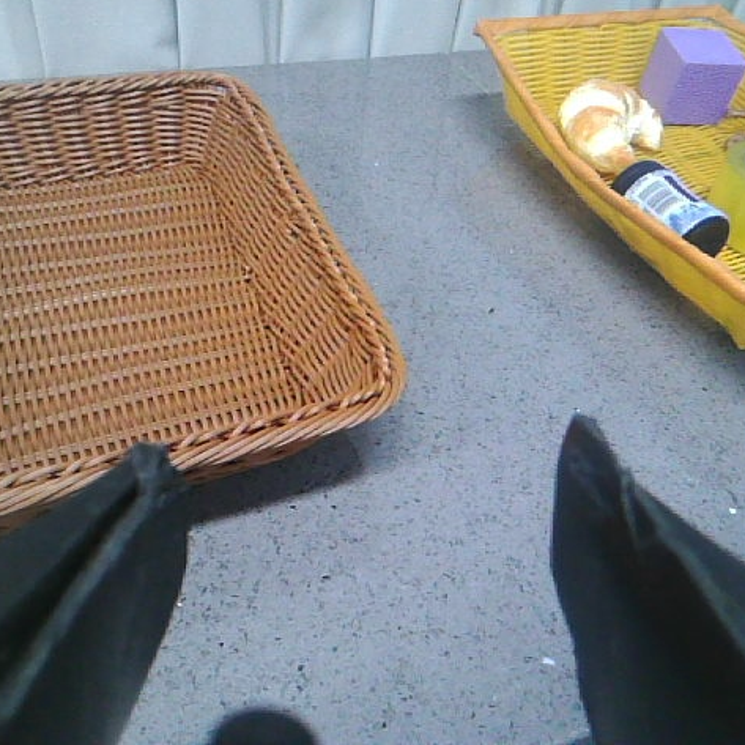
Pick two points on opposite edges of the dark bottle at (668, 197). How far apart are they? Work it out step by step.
Real span ~ 8.4 cm
Edge pixels: (626, 168), (726, 239)
Apparent span = sqrt((726 - 626)**2 + (239 - 168)**2) = 123 px
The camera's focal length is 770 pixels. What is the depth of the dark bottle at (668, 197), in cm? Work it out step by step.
Distance = focal length * real span / apparent span = 770 * 8.4 / 123 = 52.6 cm
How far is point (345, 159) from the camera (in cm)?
62.5
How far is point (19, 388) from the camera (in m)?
0.39
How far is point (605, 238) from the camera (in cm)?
57.5
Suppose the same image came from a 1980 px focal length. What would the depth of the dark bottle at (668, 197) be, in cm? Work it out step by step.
Distance = focal length * real span / apparent span = 1980 * 8.4 / 123 = 135.2 cm
